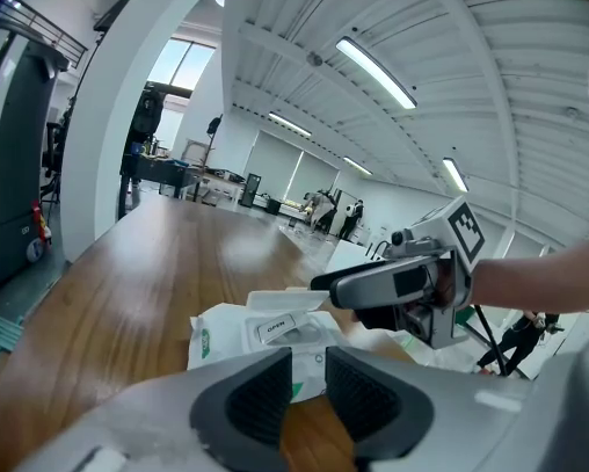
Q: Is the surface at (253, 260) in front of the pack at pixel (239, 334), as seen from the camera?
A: no
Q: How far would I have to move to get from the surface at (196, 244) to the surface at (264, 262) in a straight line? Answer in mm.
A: about 185 millimetres
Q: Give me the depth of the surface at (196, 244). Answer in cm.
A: about 41.9 centimetres
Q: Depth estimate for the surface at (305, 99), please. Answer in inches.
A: about 129.3 inches
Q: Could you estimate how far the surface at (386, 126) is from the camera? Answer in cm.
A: about 261.4 centimetres
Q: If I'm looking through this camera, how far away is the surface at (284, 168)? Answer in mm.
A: about 5689 millimetres
